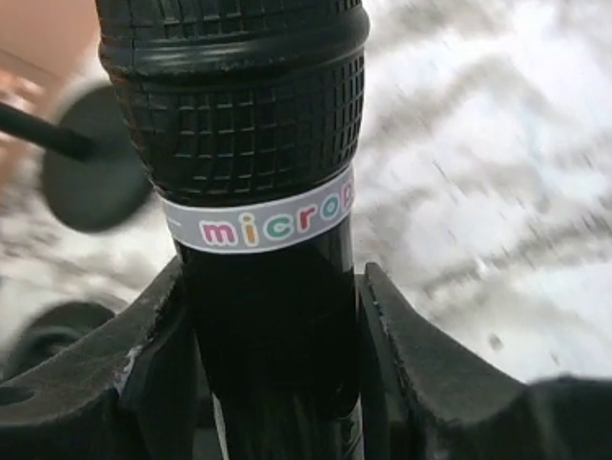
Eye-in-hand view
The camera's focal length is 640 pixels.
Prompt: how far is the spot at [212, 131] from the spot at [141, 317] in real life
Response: 3.4 cm

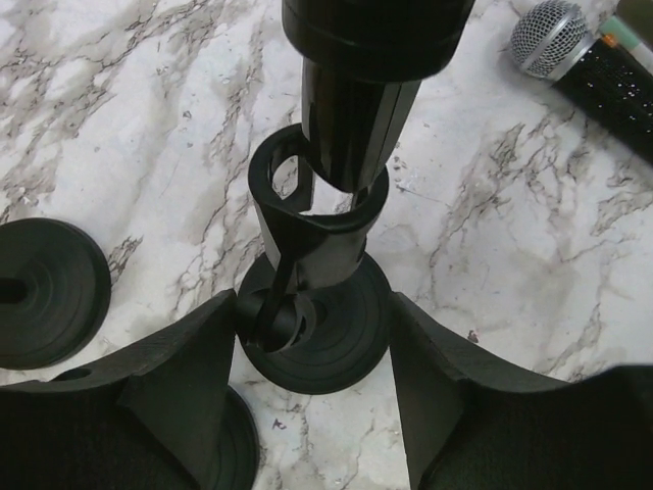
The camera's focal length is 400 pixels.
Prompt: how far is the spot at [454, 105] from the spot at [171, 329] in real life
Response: 28.6 cm

